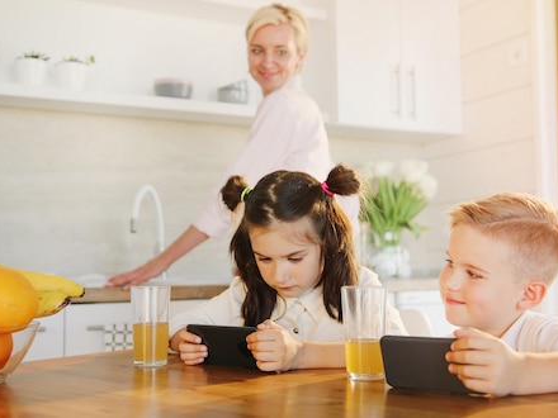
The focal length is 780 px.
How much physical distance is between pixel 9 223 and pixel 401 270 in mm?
1563

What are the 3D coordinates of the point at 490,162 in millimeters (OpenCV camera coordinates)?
(916, -201, 3389)

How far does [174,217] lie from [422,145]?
1311mm

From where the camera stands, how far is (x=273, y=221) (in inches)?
61.9

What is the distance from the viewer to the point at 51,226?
2.96 meters

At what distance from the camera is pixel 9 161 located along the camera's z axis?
114 inches

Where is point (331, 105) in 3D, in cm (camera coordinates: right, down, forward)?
(22, -44, 330)

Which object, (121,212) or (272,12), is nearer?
(272,12)

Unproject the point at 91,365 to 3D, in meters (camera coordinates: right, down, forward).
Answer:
(-0.30, 0.25, 1.27)

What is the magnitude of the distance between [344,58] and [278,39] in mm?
830

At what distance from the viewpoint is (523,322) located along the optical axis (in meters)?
1.23

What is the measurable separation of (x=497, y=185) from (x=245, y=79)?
117 cm

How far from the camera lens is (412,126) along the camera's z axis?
3.42m

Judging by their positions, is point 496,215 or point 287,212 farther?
point 287,212

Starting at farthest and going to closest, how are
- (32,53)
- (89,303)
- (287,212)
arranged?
(32,53) → (89,303) → (287,212)

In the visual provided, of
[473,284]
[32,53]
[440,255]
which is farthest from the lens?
[440,255]

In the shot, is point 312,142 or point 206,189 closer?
point 312,142

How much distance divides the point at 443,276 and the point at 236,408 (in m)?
0.50

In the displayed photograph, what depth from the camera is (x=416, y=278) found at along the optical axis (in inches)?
126

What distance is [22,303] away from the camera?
107 cm

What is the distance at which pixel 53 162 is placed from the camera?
297 centimetres

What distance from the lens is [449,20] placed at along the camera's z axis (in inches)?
140

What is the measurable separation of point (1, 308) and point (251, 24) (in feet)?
5.55
